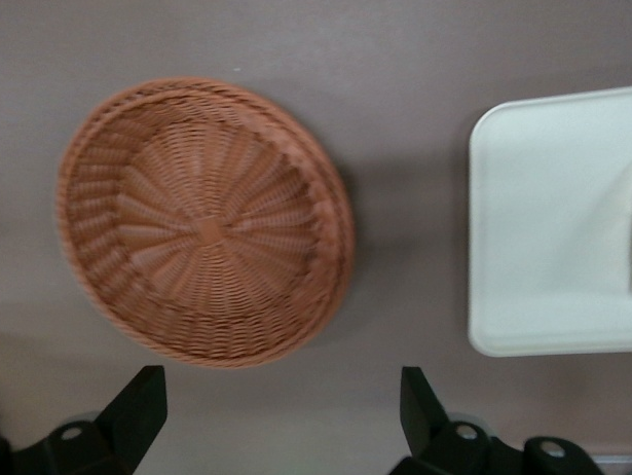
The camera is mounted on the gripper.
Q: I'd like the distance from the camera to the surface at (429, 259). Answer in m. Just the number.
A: 0.421
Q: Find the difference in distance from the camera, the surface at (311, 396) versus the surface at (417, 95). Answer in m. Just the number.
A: 0.127
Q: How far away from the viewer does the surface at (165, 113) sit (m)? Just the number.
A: 0.367
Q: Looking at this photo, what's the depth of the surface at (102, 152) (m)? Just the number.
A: 0.379
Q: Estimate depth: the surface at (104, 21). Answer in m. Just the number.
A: 0.378
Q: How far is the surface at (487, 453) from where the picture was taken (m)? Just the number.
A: 0.096
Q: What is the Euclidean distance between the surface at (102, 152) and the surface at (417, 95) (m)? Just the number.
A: 0.302
